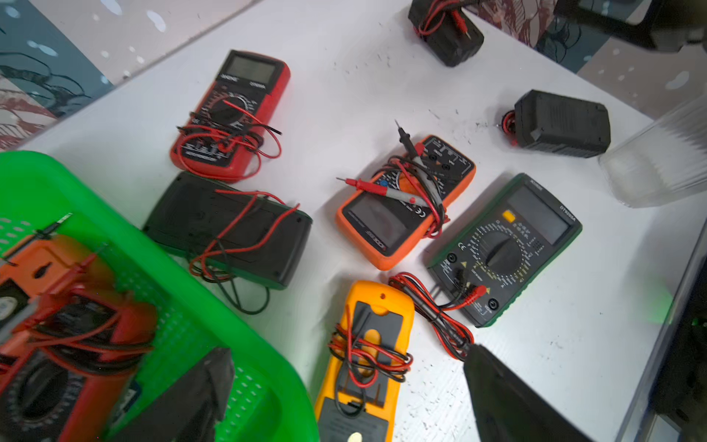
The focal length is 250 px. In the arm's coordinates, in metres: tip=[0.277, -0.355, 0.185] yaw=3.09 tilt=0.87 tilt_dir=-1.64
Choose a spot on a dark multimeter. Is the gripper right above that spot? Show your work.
Dark multimeter: pixel (526, 227)
Spot straight below the gripper: (346, 341)
Gap right in the image ≈ 0.198 m
Gap up in the image ≈ 0.104 m
Image right, in the arm's axes = (cos(yaw), sin(yaw)) = (cos(3.09), sin(3.09)) = (-0.999, 0.052)
Image up, in the arm's axes = (-sin(yaw), cos(yaw)) = (-0.052, -0.999)
Move = gap right × image right + gap up × image up = 0.198 × (-0.999, 0.052) + 0.104 × (-0.052, -0.999) = (-0.203, -0.094) m
New position = tip + move = (0.277, -0.355) + (-0.203, -0.094) = (0.074, -0.449) m
Distance to move = √((-0.203)² + (-0.094)²) = 0.224 m
Lined up (within 0.02 m)? 0.224 ≥ 0.02, so no
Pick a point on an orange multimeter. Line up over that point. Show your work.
Orange multimeter: pixel (384, 224)
Spot straight below the gripper: (346, 341)
Gap right in the image ≈ 0.038 m
Gap up in the image ≈ 0.100 m
Image right, in the arm's axes = (cos(yaw), sin(yaw)) = (cos(3.09), sin(3.09)) = (-0.999, 0.052)
Image up, in the arm's axes = (-sin(yaw), cos(yaw)) = (-0.052, -0.999)
Move = gap right × image right + gap up × image up = 0.038 × (-0.999, 0.052) + 0.100 × (-0.052, -0.999) = (-0.043, -0.098) m
New position = tip + move = (0.277, -0.355) + (-0.043, -0.098) = (0.234, -0.453) m
Distance to move = √((-0.043)² + (-0.098)²) = 0.107 m
Lined up before moving (within 0.02 m)? 0.107 ≥ 0.02, so no
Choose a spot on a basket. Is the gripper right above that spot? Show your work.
Basket: pixel (268, 413)
Spot straight below the gripper: (346, 341)
Gap right in the image ≈ -0.071 m
Gap up in the image ≈ -0.059 m
Image right, in the arm's axes = (cos(yaw), sin(yaw)) = (cos(3.09), sin(3.09)) = (-0.999, 0.052)
Image up, in the arm's axes = (-sin(yaw), cos(yaw)) = (-0.052, -0.999)
Move = gap right × image right + gap up × image up = -0.071 × (-0.999, 0.052) + (-0.059) × (-0.052, -0.999) = (0.074, 0.055) m
New position = tip + move = (0.277, -0.355) + (0.074, 0.055) = (0.351, -0.300) m
Distance to move = √(0.074² + 0.055²) = 0.092 m
Lined up (within 0.02 m)? 0.092 ≥ 0.02, so no
